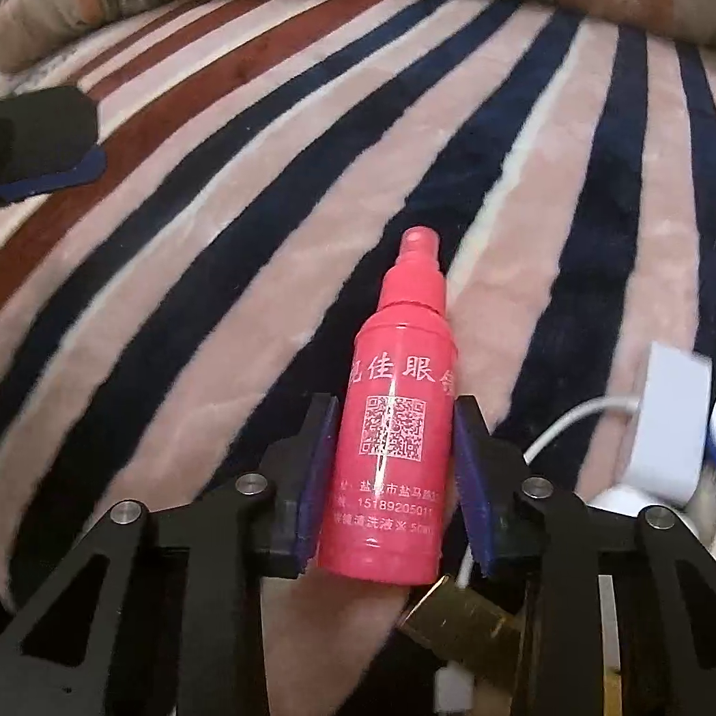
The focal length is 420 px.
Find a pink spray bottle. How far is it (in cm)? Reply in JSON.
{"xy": [395, 421], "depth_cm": 10.0}
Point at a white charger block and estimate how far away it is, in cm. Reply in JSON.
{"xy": [671, 421], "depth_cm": 10.8}
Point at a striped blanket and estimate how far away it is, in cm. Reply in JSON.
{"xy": [560, 162], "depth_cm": 19.5}
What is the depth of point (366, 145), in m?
0.209
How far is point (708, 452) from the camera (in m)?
0.100
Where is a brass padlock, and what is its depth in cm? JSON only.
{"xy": [463, 619], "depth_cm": 8.1}
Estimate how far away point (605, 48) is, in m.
0.293
